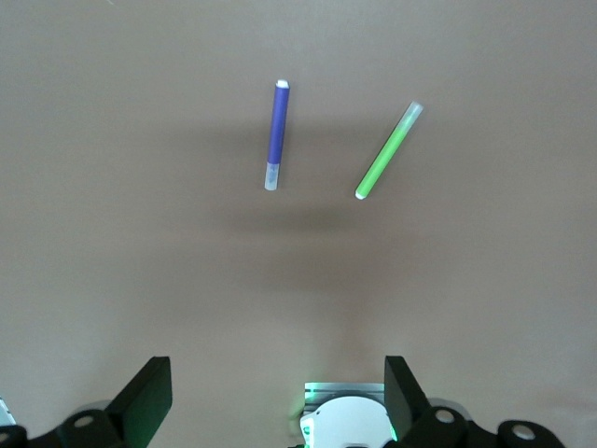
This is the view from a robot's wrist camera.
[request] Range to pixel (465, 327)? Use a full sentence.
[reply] Relative to the camera, pixel (465, 327) sits at a depth of 22.2 in.
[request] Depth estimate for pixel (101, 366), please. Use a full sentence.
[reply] The distance from the camera to pixel (101, 366) is 24.8 in.
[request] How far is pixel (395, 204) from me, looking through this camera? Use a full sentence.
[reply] The distance from the camera to pixel (395, 204) is 18.8 in.
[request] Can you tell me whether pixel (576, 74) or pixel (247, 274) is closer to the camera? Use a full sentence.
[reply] Of pixel (247, 274) and pixel (576, 74), the one nearer the lens is pixel (576, 74).
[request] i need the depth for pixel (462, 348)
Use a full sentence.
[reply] Pixel (462, 348) lies at roughly 23.0 in from the camera.
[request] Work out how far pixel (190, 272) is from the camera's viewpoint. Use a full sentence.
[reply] From the lens, pixel (190, 272) is about 21.1 in away.
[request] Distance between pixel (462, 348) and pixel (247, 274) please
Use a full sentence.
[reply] The actual distance between pixel (462, 348) and pixel (247, 274) is close to 14.5 in.
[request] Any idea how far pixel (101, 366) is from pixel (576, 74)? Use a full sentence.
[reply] The real-world distance between pixel (101, 366) and pixel (576, 74) is approximately 32.0 in.
